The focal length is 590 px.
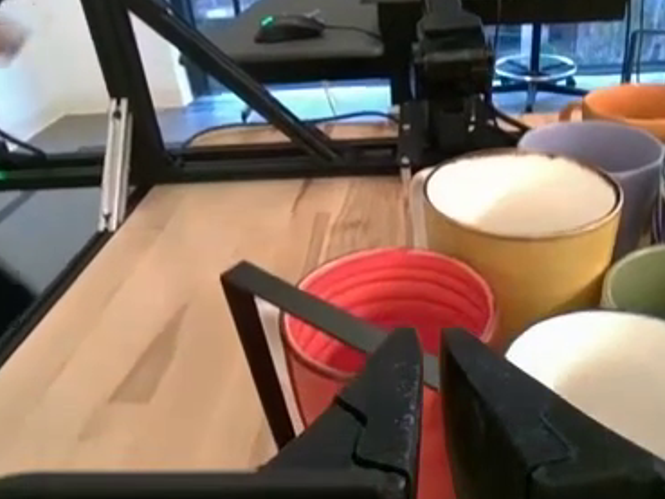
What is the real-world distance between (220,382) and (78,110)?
3.583 metres

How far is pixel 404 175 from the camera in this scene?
65.8cm

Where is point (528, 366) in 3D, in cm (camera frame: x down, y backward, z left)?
(4.1, -19.7, -6.8)

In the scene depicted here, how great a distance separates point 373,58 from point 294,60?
13.2 cm

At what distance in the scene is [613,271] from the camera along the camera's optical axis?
0.255 meters

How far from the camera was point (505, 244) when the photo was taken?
0.796 ft

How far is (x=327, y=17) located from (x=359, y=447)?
114.8cm

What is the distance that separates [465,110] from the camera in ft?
2.128

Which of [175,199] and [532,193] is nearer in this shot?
[532,193]

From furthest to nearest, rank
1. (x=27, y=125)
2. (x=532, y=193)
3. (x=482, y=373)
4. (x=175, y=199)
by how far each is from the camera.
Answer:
(x=27, y=125) > (x=175, y=199) > (x=532, y=193) > (x=482, y=373)

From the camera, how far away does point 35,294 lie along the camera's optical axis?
59.4 centimetres

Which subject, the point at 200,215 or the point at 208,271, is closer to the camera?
the point at 208,271

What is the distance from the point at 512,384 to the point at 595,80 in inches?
140.06

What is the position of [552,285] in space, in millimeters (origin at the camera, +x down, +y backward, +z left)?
(16, -246, -95)

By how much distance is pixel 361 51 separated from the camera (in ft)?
3.161

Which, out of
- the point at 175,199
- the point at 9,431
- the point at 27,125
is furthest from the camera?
the point at 27,125

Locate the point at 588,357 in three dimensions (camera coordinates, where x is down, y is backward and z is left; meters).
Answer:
(0.038, -0.197, -0.090)

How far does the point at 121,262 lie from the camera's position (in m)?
0.581

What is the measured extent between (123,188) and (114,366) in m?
0.272

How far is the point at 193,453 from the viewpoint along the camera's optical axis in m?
0.370

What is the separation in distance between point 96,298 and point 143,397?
5.86 inches

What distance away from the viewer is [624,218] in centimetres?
33.2

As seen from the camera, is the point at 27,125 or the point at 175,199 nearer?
the point at 175,199
